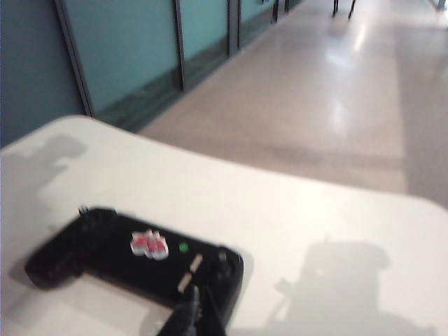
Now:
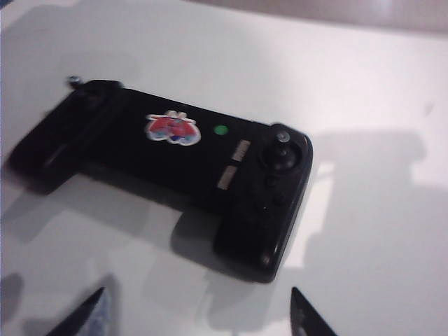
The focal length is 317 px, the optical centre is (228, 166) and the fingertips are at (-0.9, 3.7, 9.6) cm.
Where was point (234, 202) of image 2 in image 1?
[188, 301]
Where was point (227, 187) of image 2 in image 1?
[183, 291]
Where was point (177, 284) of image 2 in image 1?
out of view
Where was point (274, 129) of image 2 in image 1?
[219, 250]
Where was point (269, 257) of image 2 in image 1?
out of view
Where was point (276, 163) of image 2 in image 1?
[218, 274]
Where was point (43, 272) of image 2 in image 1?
out of view
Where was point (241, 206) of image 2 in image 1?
[192, 304]
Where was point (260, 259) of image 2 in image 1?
out of view
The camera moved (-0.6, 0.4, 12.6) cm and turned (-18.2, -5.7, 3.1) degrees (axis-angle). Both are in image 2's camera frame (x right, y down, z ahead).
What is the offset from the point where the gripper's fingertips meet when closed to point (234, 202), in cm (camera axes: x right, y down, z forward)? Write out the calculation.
Same point in image 1: (188, 301)
Lens distortion: small
Corrected for the turn = (188, 301) rotated by (18.2, 5.7, -3.1) degrees = (226, 193)
Parallax in y = 193 − 202 = -9 px, too small to triangulate
Estimated depth ≈ 20.3 cm
Right of the camera = (x − centre x) × depth ÷ focal length = (234 − 228) × 20.3 ÷ 317 = 0.4 cm
Down from the camera = (y − centre y) × depth ÷ focal length = (202 − 166) × 20.3 ÷ 317 = 2.3 cm
Offset = (right, down, depth) − fingertips = (0.4, 2.3, 20.3) − (-0.9, 3.7, 9.6) = (1.3, -1.4, 10.7) cm
Between the fingers? no
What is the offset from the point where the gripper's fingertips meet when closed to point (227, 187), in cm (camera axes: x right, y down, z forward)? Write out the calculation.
Same point in image 1: (183, 291)
Lens distortion: small
Corrected for the turn = (183, 291) rotated by (18.2, 5.7, -3.1) degrees = (221, 185)
Parallax in x = 221 − 227 = -6 px, too small to triangulate
Estimated depth ≈ 21.4 cm
Right of the camera = (x − centre x) × depth ÷ focal length = (227 − 228) × 21.4 ÷ 317 = -0.1 cm
Down from the camera = (y − centre y) × depth ÷ focal length = (187 − 166) × 21.4 ÷ 317 = 1.4 cm
Offset = (right, down, depth) − fingertips = (-0.1, 1.4, 21.4) − (-0.9, 3.7, 9.6) = (0.8, -2.3, 11.8) cm
Between the fingers? no
